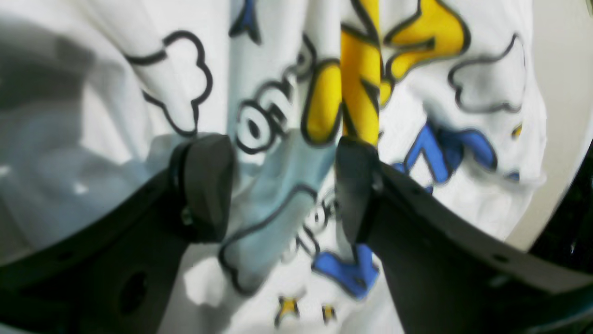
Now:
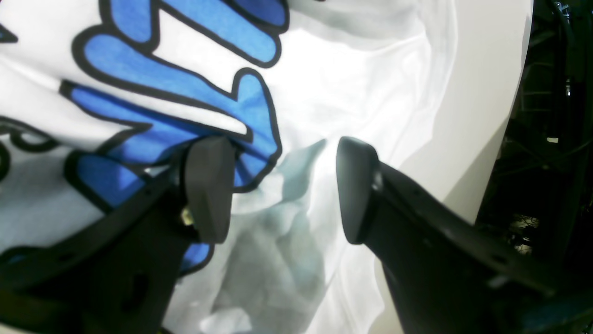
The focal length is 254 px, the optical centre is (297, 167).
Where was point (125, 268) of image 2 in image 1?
on the gripper
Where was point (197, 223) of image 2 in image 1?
on the gripper
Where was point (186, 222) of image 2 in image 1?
on the gripper
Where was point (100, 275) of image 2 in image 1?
on the gripper
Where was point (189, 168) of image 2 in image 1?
on the gripper
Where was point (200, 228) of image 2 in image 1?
on the gripper
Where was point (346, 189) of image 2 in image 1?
on the gripper
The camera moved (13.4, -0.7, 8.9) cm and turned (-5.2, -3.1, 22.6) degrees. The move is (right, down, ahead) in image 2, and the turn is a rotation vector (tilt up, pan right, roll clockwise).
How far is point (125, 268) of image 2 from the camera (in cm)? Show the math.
Match in image 1: it moves with the camera, so can't triangulate
Depth ~ 6.1 cm
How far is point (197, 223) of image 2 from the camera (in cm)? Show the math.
Match in image 1: it moves with the camera, so can't triangulate
Depth ~ 8.2 cm
